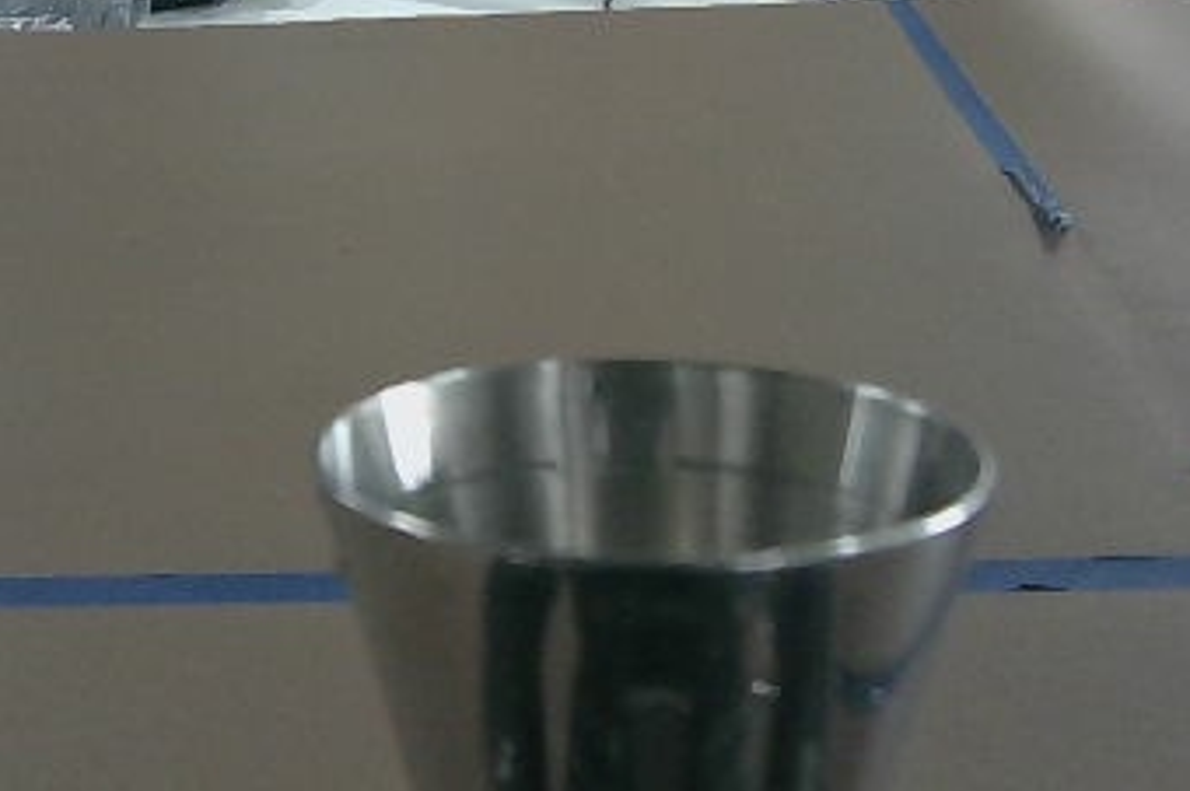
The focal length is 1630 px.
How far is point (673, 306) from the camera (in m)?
0.419
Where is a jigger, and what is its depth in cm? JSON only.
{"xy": [652, 586], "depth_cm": 15.8}
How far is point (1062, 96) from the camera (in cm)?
55.1
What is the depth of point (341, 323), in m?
0.421
